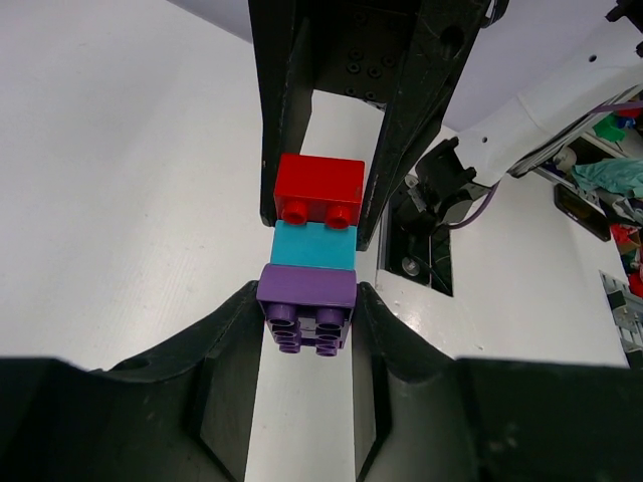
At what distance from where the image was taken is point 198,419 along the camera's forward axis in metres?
0.07

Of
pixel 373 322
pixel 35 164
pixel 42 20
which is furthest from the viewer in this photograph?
pixel 42 20

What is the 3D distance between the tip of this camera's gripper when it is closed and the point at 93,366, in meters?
0.28

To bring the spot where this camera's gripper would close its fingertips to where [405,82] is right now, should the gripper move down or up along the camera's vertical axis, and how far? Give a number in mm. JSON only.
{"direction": "up", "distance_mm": 72}

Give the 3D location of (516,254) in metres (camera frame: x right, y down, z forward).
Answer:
(0.348, 0.013, 0.682)

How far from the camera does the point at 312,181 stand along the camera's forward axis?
0.458 ft

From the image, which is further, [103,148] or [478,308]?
[478,308]

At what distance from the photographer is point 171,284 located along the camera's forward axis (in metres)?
0.40

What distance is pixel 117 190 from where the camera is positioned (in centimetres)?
42.4

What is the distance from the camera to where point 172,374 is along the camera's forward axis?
0.07 m

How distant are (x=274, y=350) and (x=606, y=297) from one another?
0.68m

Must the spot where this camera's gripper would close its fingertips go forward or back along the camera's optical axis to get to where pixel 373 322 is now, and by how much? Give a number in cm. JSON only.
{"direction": "back", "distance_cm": 4.8}

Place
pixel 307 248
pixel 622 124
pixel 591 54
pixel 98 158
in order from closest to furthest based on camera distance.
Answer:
pixel 307 248, pixel 591 54, pixel 98 158, pixel 622 124

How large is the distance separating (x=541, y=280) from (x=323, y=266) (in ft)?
2.18

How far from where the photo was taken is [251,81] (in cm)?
60.4

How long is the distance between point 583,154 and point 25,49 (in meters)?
2.62

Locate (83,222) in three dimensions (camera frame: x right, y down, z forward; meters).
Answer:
(-0.235, -0.025, 0.392)

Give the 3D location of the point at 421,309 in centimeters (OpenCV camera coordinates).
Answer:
(13.9, 8.4, 52.7)

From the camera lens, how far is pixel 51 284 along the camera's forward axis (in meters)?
0.35

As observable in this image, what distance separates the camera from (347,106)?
26.81 inches

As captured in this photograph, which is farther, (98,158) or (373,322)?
(98,158)

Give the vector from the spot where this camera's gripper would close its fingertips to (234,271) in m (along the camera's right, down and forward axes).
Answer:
(-0.087, 0.010, 0.288)

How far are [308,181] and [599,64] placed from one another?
1.241 feet

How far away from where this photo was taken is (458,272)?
0.59 meters

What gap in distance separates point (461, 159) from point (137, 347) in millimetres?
403

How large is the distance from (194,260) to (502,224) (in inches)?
21.73
